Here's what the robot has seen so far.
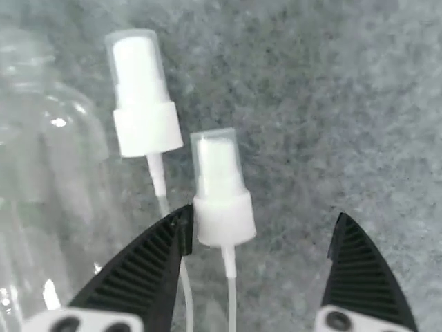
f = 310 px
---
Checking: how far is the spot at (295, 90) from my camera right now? 13.1 centimetres
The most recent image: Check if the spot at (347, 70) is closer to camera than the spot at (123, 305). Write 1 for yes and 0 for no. 0
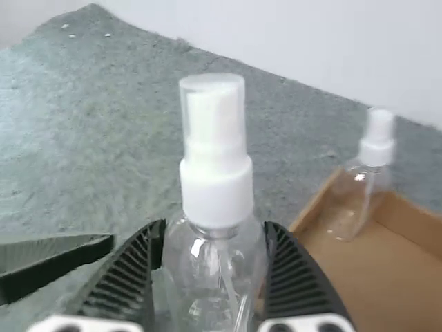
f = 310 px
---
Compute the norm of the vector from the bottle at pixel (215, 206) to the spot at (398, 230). 33.7 centimetres
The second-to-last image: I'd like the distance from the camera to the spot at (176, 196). 13.8 centimetres
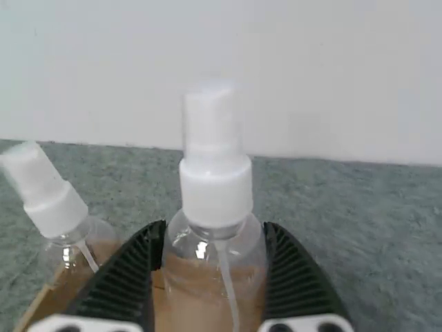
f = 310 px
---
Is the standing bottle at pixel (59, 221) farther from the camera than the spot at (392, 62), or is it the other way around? the spot at (392, 62)
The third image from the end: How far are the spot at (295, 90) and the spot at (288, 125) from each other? 1.5 centimetres
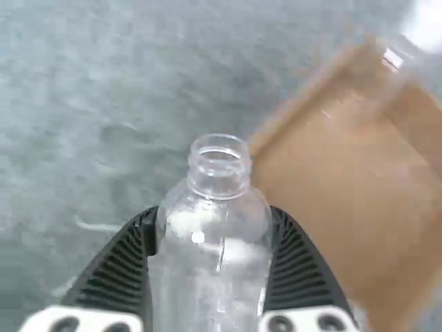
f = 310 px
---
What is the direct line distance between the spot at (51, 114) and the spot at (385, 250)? 30.2 centimetres
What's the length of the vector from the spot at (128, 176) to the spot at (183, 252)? 14.0 centimetres
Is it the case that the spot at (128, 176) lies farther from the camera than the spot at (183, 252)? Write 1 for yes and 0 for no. 1
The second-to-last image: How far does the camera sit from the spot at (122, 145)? 50.2 centimetres
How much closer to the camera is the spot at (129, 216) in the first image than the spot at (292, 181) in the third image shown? 31.1 centimetres
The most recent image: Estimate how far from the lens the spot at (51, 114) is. 24.7 centimetres
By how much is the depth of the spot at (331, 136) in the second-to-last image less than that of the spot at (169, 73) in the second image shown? 10.8 centimetres
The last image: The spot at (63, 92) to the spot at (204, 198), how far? 19.1 centimetres
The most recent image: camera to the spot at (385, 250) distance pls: 27.5 centimetres
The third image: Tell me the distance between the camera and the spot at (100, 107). 45.5 centimetres
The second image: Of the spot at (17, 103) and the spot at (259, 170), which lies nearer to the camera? the spot at (259, 170)
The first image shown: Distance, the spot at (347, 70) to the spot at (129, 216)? 11.2 centimetres
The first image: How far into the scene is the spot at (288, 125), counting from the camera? 13.3 centimetres
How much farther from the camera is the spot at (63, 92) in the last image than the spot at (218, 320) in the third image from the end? 13.4 centimetres
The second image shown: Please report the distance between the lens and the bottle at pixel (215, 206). 10.5 centimetres
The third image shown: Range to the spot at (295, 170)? 46.8 centimetres
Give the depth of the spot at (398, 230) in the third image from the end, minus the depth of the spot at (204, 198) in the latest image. 24.3 centimetres
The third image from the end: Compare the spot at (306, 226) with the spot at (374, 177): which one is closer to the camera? the spot at (374, 177)
